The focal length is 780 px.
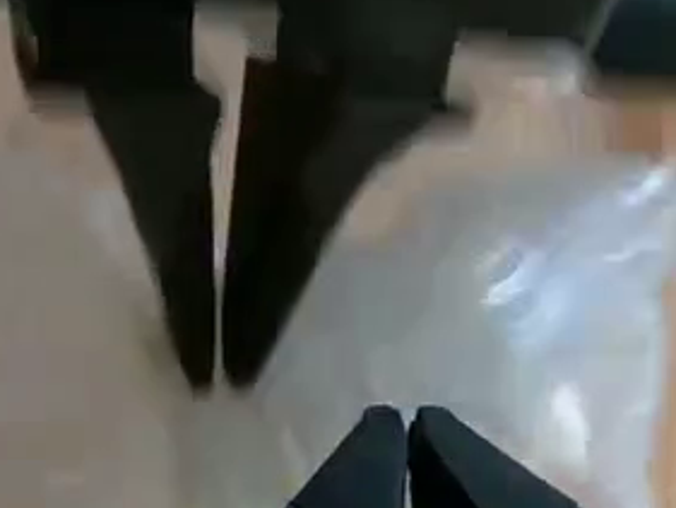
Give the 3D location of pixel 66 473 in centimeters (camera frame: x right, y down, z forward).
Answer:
(-7.9, 6.4, 22.4)

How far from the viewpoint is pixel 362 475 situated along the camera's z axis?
0.079 meters

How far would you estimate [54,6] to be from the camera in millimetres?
103

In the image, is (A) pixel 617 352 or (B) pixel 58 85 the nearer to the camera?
(B) pixel 58 85

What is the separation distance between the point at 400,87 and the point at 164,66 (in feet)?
0.125

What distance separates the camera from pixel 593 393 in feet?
0.856

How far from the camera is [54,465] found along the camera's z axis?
224mm

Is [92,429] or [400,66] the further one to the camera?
[92,429]

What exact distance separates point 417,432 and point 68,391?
0.169 metres

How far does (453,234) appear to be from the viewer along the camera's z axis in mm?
276

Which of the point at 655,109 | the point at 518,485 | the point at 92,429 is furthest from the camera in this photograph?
the point at 655,109

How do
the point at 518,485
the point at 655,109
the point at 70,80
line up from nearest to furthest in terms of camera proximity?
the point at 518,485 → the point at 70,80 → the point at 655,109

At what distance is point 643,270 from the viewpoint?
0.286 m

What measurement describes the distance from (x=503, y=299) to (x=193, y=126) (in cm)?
17.2

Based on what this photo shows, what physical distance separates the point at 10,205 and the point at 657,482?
0.233 metres

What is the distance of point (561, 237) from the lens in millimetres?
285

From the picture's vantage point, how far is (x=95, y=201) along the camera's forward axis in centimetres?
26.1

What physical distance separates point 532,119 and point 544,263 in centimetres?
6.1

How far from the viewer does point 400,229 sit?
0.272 m

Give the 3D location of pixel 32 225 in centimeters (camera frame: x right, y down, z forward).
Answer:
(-9.9, -0.9, 25.4)

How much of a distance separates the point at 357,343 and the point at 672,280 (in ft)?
0.412

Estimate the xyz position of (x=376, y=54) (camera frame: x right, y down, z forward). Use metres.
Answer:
(0.006, -0.029, 0.119)
